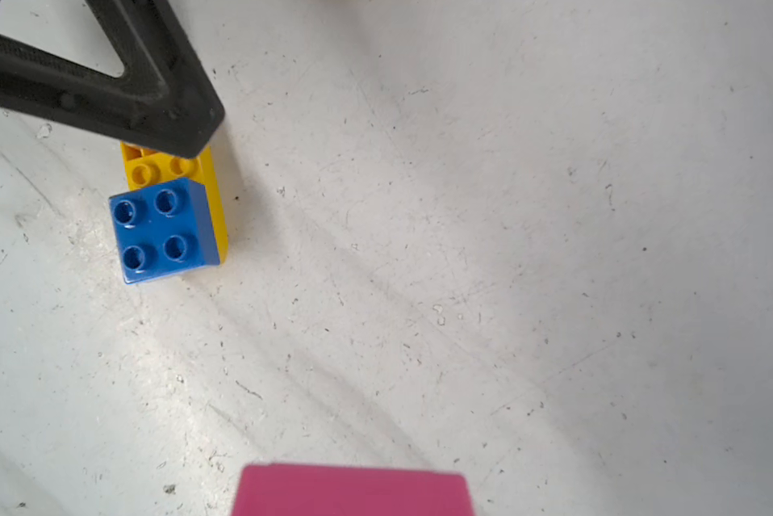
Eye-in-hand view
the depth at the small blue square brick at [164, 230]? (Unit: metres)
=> 0.202 metres
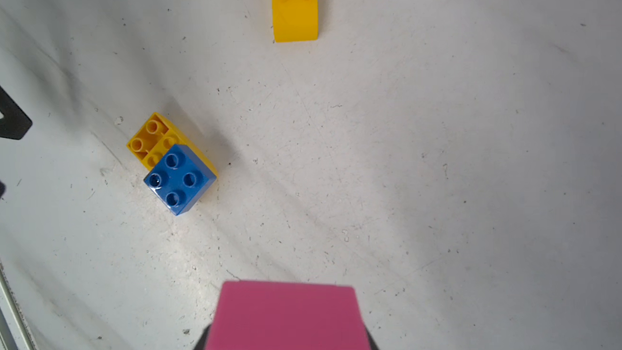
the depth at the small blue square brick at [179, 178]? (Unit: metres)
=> 0.209 metres
